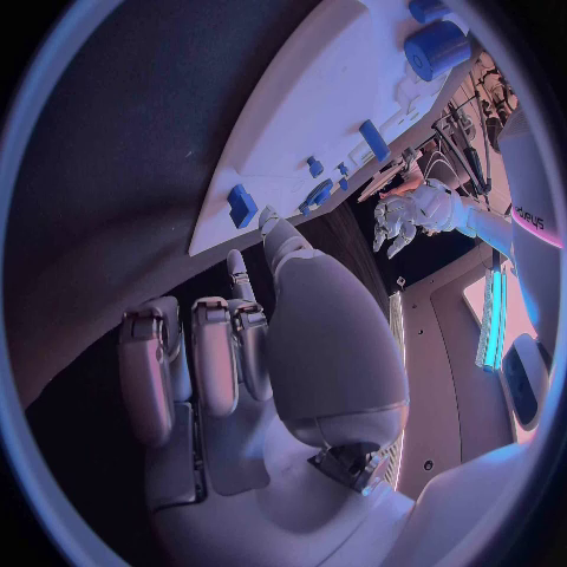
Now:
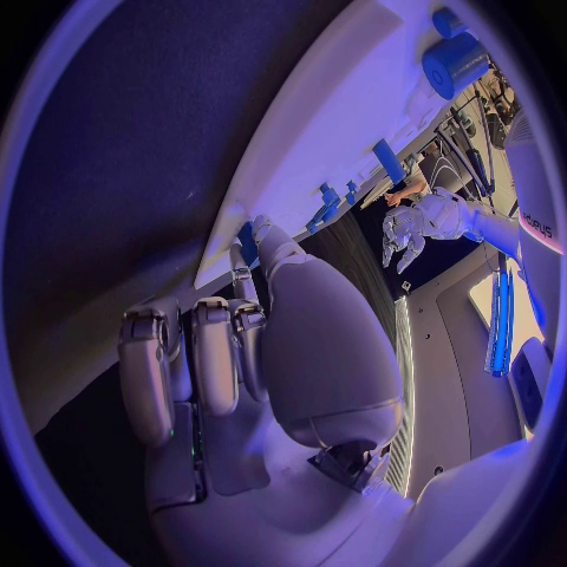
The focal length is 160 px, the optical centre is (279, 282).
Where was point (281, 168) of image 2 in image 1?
[266, 132]
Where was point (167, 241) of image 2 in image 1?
[165, 198]
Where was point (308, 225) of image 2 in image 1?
[301, 206]
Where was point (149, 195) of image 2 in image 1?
[154, 149]
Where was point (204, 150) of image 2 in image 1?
[202, 115]
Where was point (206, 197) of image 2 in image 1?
[202, 160]
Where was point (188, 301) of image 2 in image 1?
[183, 272]
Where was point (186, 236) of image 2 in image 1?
[182, 196]
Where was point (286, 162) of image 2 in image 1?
[271, 127]
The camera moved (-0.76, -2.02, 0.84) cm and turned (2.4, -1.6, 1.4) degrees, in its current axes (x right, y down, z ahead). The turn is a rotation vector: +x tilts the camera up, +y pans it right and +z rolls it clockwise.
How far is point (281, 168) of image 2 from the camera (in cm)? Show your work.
In image 1: (266, 132)
Lens distortion: too large to triangulate
Estimated depth ≈ 7.0 cm
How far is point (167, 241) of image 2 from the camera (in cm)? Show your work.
In image 1: (165, 198)
Lens distortion: too large to triangulate
Estimated depth ≈ 8.3 cm
